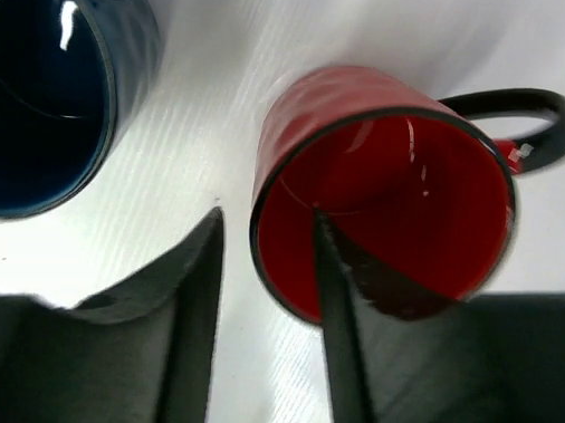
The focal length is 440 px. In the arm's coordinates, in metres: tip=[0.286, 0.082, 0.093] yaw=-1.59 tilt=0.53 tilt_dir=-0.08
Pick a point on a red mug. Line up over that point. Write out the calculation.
Red mug: pixel (357, 147)
Spot straight below the gripper: (267, 217)
Offset right in the image ≈ 0.048 m
Offset up in the image ≈ 0.001 m
Image right, in the arm's axes = (cos(yaw), sin(yaw)) = (cos(-1.59), sin(-1.59)) = (-0.019, -1.000)
Image up, in the arm's axes = (-sin(yaw), cos(yaw)) = (1.000, -0.019)
Move = offset right × image right + offset up × image up = 0.048 × (-0.019, -1.000) + 0.001 × (1.000, -0.019) = (0.000, -0.048) m
Goal = tip + move = (0.286, 0.082) + (0.000, -0.048) = (0.286, 0.034) m
Length of the move = √(0.000² + (-0.048)²) = 0.048 m
Lined up to begin with (within 0.02 m)? 0.048 ≥ 0.02, so no
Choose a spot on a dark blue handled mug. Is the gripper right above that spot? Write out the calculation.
Dark blue handled mug: pixel (40, 41)
Spot straight below the gripper: (267, 217)
Offset right in the image ≈ -0.099 m
Offset up in the image ≈ 0.054 m
Image right, in the arm's axes = (cos(yaw), sin(yaw)) = (cos(-1.59), sin(-1.59)) = (-0.019, -1.000)
Image up, in the arm's axes = (-sin(yaw), cos(yaw)) = (1.000, -0.019)
Move = offset right × image right + offset up × image up = -0.099 × (-0.019, -1.000) + 0.054 × (1.000, -0.019) = (0.056, 0.098) m
Goal = tip + move = (0.286, 0.082) + (0.056, 0.098) = (0.342, 0.180) m
Length of the move = √(0.056² + 0.098²) = 0.113 m
Lined up (within 0.02 m)? 0.113 ≥ 0.02, so no
